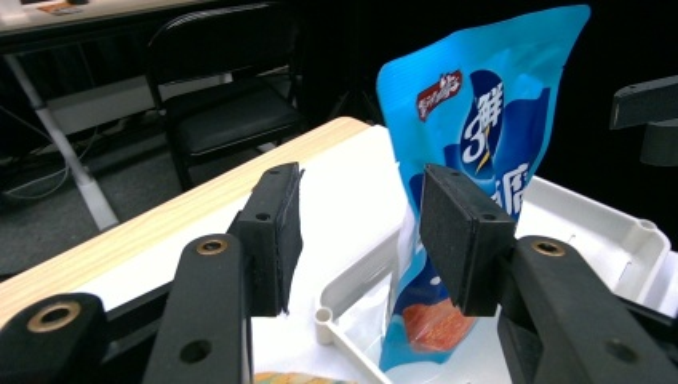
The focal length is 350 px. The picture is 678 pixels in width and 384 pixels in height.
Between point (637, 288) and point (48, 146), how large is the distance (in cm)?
212.3

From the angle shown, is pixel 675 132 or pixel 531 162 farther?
pixel 531 162

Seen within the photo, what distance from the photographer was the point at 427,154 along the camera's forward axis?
15.1 centimetres

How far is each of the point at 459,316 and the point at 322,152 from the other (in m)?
0.39

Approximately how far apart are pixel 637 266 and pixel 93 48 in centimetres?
200.8

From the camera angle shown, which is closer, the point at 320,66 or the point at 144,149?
the point at 320,66

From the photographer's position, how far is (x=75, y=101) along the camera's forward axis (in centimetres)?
134.2

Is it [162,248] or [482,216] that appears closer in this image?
[482,216]

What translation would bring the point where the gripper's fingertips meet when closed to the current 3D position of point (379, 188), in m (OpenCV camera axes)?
(0.048, -0.014, 0.373)

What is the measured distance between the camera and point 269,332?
0.33m

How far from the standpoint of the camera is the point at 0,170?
1.55 metres

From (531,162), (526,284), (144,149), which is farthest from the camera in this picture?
(144,149)

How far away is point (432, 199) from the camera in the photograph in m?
0.10

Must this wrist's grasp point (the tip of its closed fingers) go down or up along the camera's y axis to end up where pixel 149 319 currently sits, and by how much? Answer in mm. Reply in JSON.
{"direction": "down", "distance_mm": 17}

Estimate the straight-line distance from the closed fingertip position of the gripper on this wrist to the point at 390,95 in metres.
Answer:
0.05

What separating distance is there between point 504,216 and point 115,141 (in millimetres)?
2133

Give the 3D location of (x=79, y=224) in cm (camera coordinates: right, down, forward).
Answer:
(-102.1, 12.7, 135.4)

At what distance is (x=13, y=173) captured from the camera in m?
1.57

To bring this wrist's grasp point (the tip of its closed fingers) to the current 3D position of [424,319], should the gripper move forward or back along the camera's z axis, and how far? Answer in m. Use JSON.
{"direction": "forward", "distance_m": 0.120}

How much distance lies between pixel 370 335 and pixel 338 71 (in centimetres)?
127.3

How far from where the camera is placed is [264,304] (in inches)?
3.27

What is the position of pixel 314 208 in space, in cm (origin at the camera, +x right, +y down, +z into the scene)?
(-3.2, 2.1, 45.5)

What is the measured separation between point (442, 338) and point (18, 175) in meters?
2.02

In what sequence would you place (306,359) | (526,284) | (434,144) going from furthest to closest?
1. (306,359)
2. (434,144)
3. (526,284)

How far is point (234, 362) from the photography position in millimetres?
48

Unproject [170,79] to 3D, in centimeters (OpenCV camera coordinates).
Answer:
(-43.2, -29.0, 88.5)

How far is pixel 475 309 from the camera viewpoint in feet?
0.28
